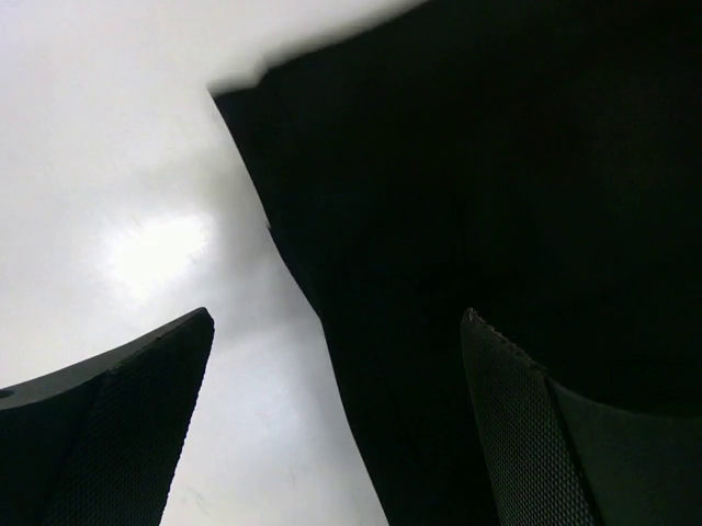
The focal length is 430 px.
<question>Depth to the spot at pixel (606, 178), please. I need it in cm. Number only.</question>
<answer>21.9</answer>
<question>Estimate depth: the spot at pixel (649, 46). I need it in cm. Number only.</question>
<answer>20.5</answer>
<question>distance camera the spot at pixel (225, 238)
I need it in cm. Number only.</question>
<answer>20.3</answer>
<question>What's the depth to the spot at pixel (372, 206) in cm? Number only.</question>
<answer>20.8</answer>
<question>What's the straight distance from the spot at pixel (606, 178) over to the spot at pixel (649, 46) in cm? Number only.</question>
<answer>6.4</answer>
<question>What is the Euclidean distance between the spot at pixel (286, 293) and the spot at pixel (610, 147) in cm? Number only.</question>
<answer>17.8</answer>
